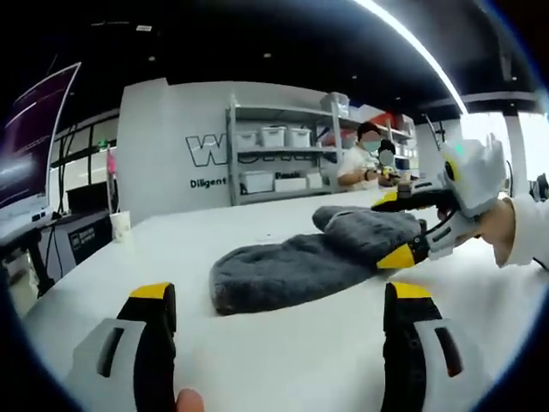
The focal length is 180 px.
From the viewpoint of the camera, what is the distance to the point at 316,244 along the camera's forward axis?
27.4 cm

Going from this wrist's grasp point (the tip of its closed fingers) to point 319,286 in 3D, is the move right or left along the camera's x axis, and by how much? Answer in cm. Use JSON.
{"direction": "right", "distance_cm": 4.7}

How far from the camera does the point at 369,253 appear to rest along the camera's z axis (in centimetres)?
20.1

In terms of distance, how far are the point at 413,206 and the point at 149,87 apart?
326.5 cm

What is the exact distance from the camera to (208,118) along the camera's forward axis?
7.783ft

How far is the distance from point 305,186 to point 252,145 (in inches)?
39.74

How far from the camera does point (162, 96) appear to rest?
6.512ft

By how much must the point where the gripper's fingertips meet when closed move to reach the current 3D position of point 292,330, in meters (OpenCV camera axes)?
(0.015, 0.060, 0.008)

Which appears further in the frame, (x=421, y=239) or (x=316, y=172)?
(x=316, y=172)

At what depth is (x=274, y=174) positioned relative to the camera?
9.397ft

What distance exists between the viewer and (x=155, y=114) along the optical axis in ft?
6.537

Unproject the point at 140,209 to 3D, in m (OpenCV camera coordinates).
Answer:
(-1.983, 0.067, 2.069)

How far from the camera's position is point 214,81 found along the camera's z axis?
7.613ft

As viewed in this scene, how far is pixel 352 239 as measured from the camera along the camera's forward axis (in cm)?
23.2

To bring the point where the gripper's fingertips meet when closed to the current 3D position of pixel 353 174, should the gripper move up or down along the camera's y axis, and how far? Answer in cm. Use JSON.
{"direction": "up", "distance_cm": 32.1}

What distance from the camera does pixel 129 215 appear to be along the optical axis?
0.419 metres

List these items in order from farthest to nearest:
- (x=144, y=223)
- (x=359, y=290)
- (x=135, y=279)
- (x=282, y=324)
1. (x=144, y=223)
2. (x=135, y=279)
3. (x=359, y=290)
4. (x=282, y=324)

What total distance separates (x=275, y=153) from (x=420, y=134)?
208.21 inches

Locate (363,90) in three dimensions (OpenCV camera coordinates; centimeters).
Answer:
(177.9, -239.2, 294.3)

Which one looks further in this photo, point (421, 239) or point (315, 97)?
point (315, 97)

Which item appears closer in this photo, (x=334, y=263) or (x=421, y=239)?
(x=421, y=239)

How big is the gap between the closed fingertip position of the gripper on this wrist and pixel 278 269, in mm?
103

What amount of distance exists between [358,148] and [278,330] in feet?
5.807

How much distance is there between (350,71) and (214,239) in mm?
3337

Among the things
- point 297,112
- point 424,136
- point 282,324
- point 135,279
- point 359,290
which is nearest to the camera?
point 282,324

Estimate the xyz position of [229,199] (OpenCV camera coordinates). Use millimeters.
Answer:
(-721, -84, 2635)

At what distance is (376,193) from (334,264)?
1.043 m
